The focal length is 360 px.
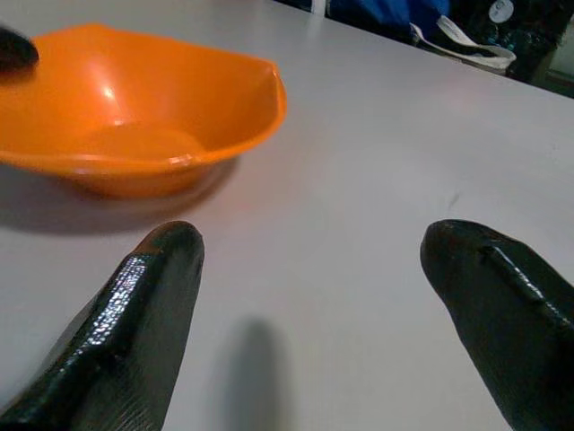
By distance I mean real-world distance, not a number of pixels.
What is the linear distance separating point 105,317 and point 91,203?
0.169 m

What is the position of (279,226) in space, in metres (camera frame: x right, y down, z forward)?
(-0.004, 0.009, 0.213)

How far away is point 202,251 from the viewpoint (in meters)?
0.102

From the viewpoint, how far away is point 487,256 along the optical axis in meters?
0.075

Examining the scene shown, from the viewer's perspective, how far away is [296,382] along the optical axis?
14.2 centimetres

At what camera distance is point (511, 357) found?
0.228ft

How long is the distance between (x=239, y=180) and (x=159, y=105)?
0.098 m

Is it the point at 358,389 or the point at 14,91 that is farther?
the point at 14,91

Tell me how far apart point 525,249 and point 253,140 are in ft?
0.504

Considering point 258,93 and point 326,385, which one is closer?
point 326,385

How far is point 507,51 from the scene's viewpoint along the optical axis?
27.32 inches

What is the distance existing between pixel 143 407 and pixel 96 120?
0.823 feet

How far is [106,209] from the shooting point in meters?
0.204

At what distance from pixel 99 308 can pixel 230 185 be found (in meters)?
0.179

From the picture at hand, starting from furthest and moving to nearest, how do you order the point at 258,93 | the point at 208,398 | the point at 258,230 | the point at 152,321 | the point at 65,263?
the point at 258,93
the point at 258,230
the point at 65,263
the point at 208,398
the point at 152,321

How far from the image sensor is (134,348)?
6.0 cm

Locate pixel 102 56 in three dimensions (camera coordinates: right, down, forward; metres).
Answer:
(-0.135, -0.115, 0.267)

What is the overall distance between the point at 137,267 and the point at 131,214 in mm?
147

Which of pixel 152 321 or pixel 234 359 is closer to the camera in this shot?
pixel 152 321

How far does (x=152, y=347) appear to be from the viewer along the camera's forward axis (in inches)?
2.60

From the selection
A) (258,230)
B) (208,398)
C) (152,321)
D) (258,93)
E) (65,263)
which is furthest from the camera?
(258,93)

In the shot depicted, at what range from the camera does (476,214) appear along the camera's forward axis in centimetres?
25.6

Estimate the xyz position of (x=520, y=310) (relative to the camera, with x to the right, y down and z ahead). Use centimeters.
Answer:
(4.3, 1.8, 6.6)
